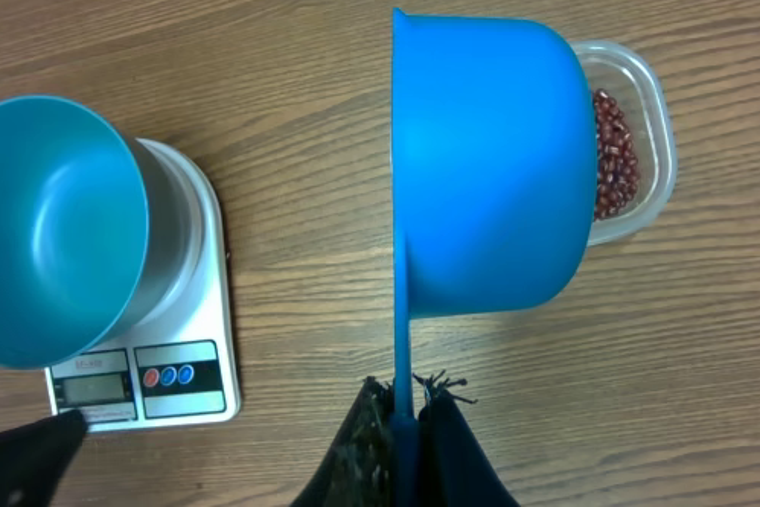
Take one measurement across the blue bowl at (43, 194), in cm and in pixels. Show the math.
Actual span: about 16.5 cm
Edge pixels: (49, 96), (49, 364)
Span in pixels = 364 - 96 = 268 px
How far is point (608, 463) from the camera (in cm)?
33.4
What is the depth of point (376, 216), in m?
0.37
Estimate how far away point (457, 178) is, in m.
0.09
